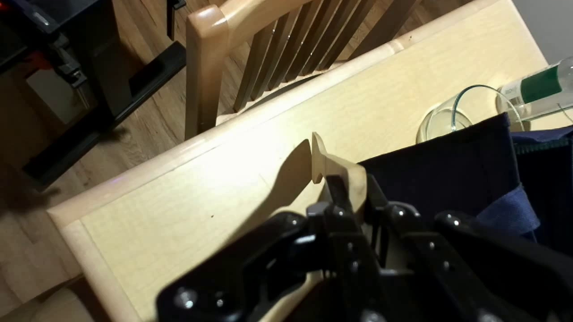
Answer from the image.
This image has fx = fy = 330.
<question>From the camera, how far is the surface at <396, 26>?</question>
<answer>65.7 cm</answer>
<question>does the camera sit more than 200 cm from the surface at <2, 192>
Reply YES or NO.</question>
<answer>NO</answer>
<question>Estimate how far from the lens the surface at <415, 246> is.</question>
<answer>9.8 cm</answer>
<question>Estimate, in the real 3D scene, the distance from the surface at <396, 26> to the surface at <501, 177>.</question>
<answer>51.4 cm</answer>
